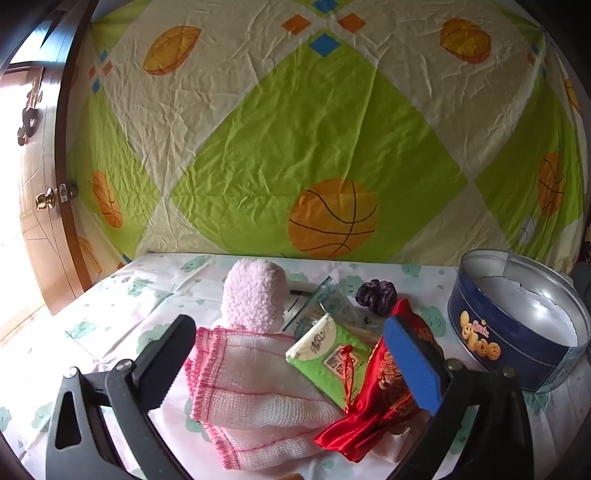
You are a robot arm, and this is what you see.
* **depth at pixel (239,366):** 5.8 inches
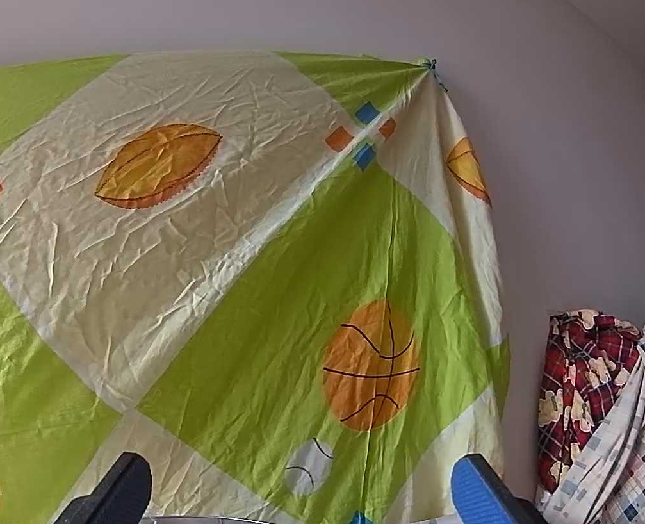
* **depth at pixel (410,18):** 28.2 inches
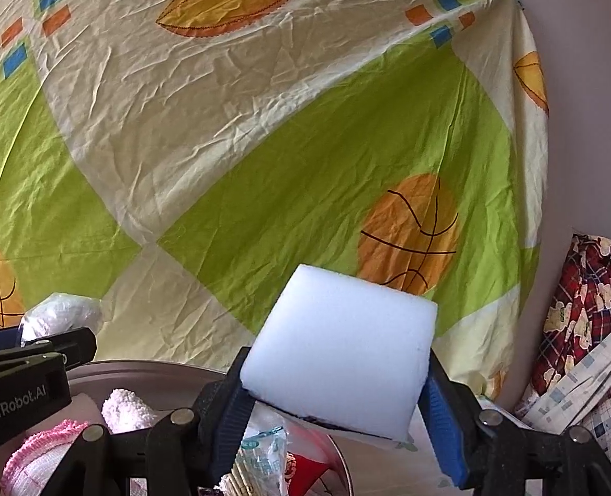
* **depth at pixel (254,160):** 12.6 inches
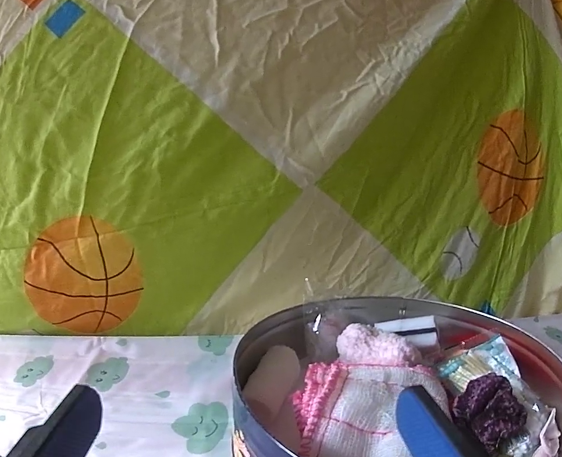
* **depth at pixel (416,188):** 16.3 inches
